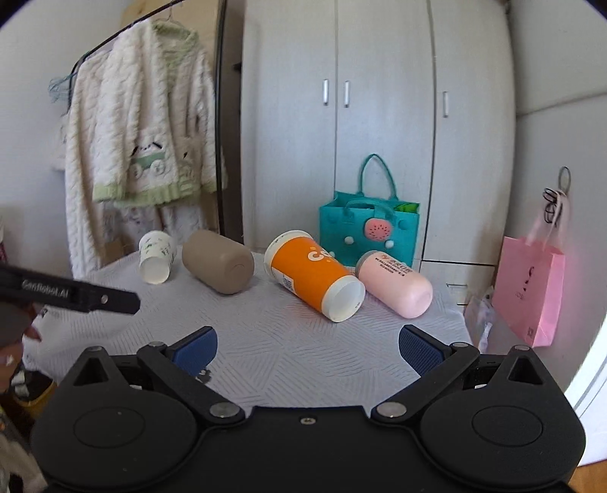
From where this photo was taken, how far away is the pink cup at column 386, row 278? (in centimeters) Somewhere near 36.1 centimeters.
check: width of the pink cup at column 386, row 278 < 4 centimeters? Nope
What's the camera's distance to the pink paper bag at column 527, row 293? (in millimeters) Somewhere near 630 millimeters.
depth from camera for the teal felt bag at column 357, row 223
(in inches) It's about 32.0 inches away.
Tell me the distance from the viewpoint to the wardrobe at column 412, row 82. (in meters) Close to 0.793 meters.
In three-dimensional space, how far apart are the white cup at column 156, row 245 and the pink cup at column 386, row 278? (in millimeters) Approximately 361 millimeters.
